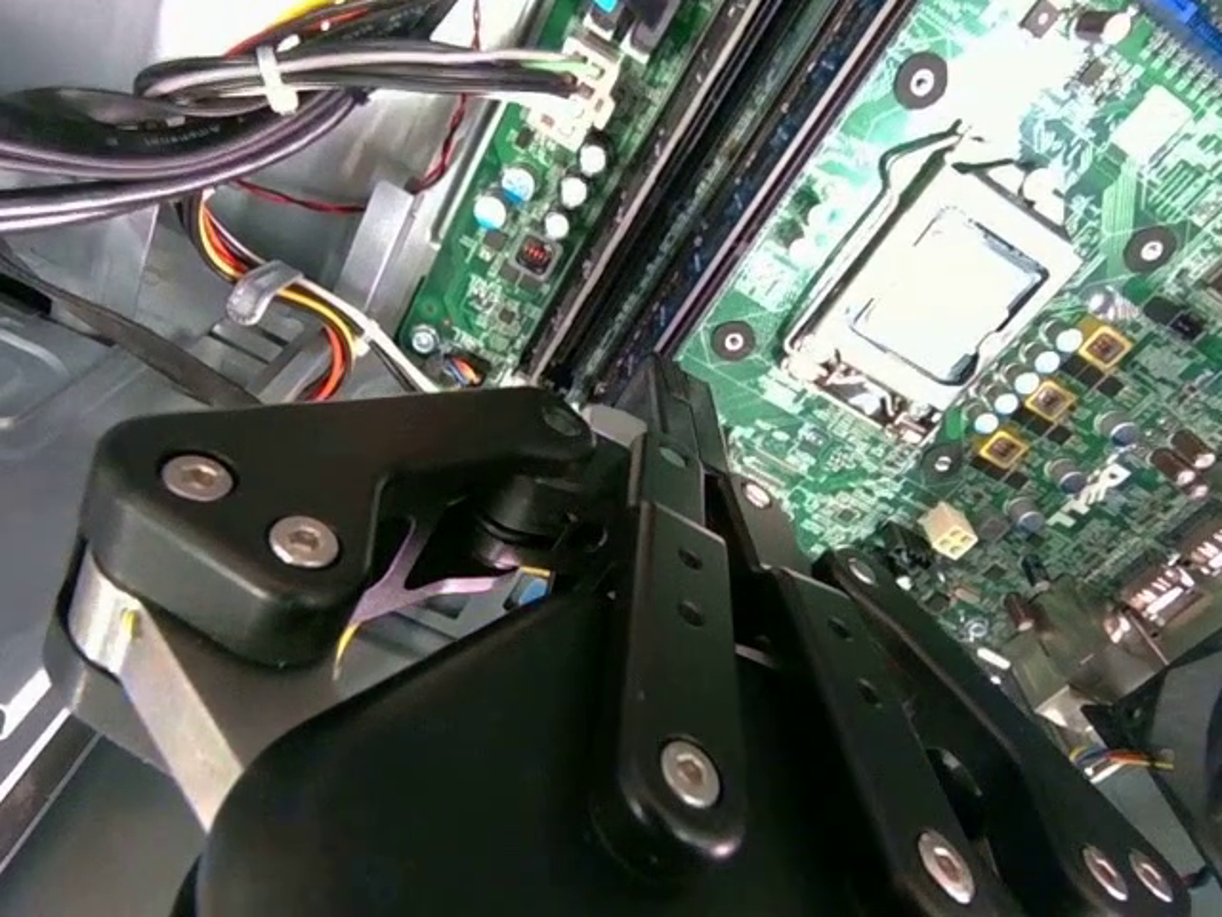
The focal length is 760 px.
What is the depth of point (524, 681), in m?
0.075
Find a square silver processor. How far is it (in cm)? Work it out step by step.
Position in the image: (951, 262)
Edge pixels: (848, 240), (1018, 335)
Apparent size = √((1018 − 848)² + (335 − 240)²) = 195 px
Physical size ≈ 5.2 cm
Distance = focal length × physical size / apparent size = 760 × 5.2 / 195 = 20.3 cm
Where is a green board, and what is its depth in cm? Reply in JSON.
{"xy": [485, 306], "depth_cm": 20.7}
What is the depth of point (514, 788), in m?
0.064
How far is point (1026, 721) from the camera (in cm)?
10.2
